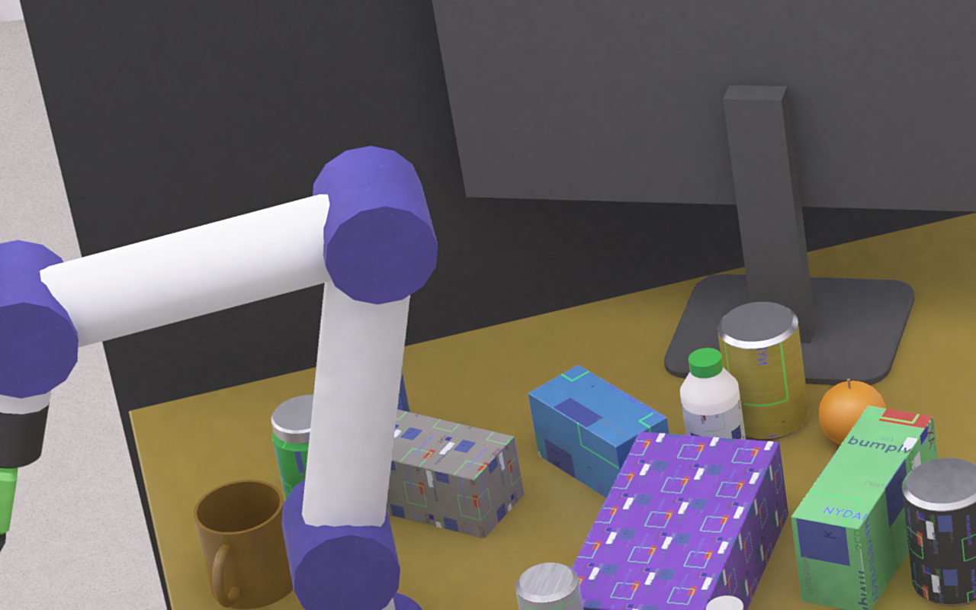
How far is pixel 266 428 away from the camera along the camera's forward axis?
12.029ft

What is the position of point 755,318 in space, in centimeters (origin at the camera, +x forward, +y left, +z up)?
(350.2, -24.6, -1.2)

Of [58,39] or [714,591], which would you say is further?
[58,39]

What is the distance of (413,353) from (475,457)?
30.3cm

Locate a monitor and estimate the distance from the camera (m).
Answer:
(729, 134), 3.525 m

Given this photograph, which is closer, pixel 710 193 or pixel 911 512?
pixel 911 512

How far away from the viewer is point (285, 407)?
3.461m

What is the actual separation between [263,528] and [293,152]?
444 mm

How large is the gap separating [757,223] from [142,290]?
721 millimetres

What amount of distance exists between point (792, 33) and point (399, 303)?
0.553m

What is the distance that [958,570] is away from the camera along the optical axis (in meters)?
3.257

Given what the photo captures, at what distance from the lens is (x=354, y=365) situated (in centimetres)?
314.1

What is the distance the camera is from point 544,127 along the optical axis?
11.851 feet

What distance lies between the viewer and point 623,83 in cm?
355.9

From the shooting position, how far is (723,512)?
330.9cm

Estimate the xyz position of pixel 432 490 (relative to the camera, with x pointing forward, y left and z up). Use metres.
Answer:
(3.466, 0.050, -0.169)

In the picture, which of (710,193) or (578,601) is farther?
(710,193)

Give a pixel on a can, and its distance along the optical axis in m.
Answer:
(765,367), 3.480 m

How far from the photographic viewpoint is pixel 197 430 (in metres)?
3.680
